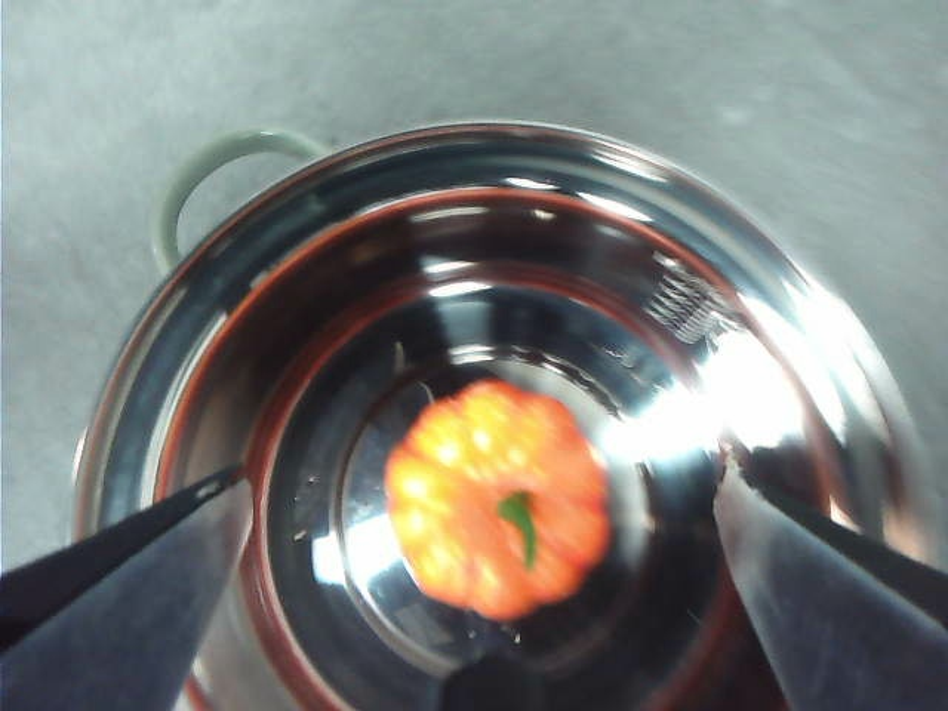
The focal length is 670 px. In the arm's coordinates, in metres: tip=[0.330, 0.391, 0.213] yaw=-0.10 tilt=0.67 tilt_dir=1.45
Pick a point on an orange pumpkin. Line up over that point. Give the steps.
Orange pumpkin: at (496, 520)
Going straight down, the gripper lands at: (479, 510)
Gap right in the picture ≈ 0.006 m
Gap up in the picture ≈ -0.003 m
Picture right, in the arm's axes = (cos(yaw), sin(yaw)) = (cos(-0.10), sin(-0.10)) = (0.995, -0.100)
Picture up, in the arm's axes = (-sin(yaw), cos(yaw)) = (0.100, 0.995)
Move = gap right × picture right + gap up × picture up = 0.006 × (0.995, -0.100) + (-0.003) × (0.100, 0.995) = (0.006, -0.004) m
Goal = tip + move = (0.330, 0.391) + (0.006, -0.004) = (0.336, 0.387) m
Distance to move = √(0.006² + (-0.004)²) = 0.007 m
Lined up before the move (within 0.02 m)? 0.007 < 0.02, so yes
